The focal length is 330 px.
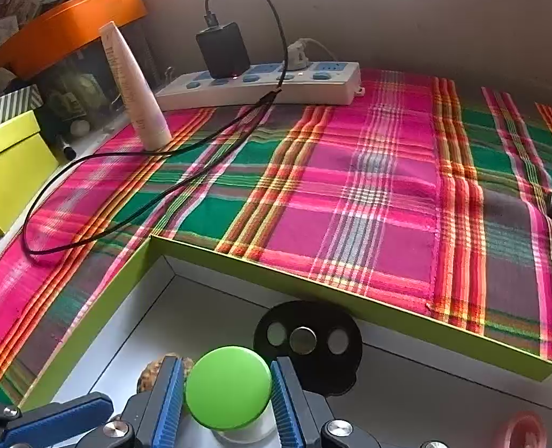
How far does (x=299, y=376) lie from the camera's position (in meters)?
0.118

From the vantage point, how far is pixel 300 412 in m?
0.080

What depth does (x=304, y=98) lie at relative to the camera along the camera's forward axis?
325 mm

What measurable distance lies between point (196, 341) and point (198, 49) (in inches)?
19.78

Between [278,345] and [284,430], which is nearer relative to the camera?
[284,430]

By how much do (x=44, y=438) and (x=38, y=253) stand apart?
201 millimetres

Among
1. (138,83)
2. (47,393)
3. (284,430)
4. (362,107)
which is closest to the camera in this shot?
(284,430)

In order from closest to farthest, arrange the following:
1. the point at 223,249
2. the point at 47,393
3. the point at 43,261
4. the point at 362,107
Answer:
the point at 47,393 → the point at 223,249 → the point at 43,261 → the point at 362,107

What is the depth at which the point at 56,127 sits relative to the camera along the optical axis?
0.438 m

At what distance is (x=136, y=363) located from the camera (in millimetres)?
150

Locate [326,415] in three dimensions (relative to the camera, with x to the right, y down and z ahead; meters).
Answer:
(0.016, 0.053, 0.081)

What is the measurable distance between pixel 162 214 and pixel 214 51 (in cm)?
23.1

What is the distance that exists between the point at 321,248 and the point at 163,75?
510mm

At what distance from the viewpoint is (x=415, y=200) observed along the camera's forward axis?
0.661 ft

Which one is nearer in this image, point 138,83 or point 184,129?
point 138,83

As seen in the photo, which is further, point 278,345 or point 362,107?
point 362,107

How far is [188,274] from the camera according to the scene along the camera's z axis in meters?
0.179

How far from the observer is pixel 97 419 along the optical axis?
11.2cm

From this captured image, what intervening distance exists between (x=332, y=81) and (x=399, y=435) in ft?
0.982

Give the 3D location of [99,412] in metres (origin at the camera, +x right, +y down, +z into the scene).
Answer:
(-0.077, 0.082, 0.113)

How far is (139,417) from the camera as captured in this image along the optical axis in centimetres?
7.2

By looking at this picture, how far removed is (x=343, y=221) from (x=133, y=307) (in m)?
0.132

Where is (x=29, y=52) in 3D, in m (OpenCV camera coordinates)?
(-0.341, -0.281, 0.340)
